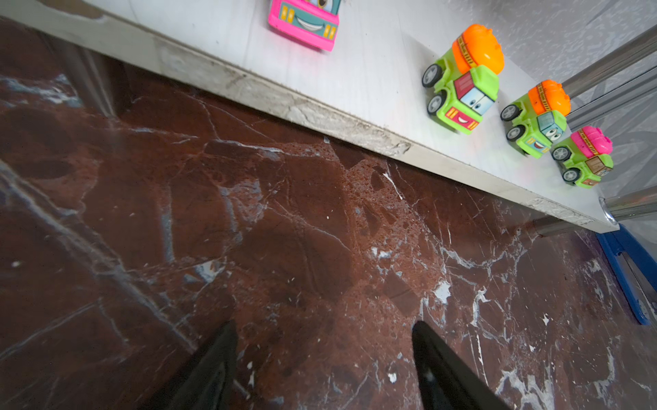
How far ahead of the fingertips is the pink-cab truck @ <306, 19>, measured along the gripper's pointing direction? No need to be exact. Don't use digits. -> six centimetres
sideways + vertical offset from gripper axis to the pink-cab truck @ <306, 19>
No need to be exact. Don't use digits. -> one centimetre left and eleven centimetres up
